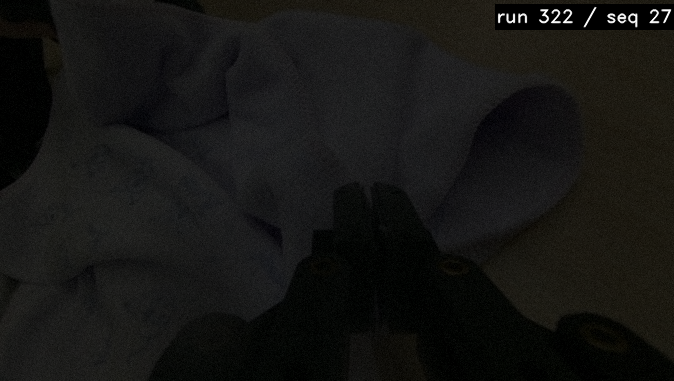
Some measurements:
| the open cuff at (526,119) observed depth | 0.148 metres. |
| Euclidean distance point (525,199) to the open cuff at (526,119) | 0.039 metres. |
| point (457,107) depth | 0.131 metres. |
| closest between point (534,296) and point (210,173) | Point (534,296). |
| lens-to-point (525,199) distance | 0.132 metres. |
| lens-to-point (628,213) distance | 0.132 metres. |
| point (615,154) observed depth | 0.145 metres. |
